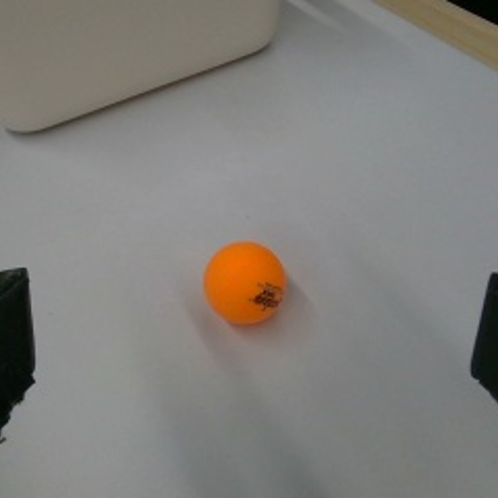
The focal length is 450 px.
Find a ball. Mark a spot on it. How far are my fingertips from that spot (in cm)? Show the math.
Where the fingertips would meet: pixel (242, 275), depth ≈ 11.2 cm
Ball: pixel (245, 283), depth ≈ 20.6 cm
Forward = object depth − fingertip depth = 20.6 − 11.2 = 9.4 cm
Right of the fingertips ≈ 0.9 cm
Down from the fingertips ≈ 0.9 cm
Straight-line distance = √(forward² + right² + down²) = √(9.4² + 0.9² + 0.9²) = 9.5 cm
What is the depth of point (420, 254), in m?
0.25
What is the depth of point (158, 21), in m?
0.31
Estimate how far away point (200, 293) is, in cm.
24.5
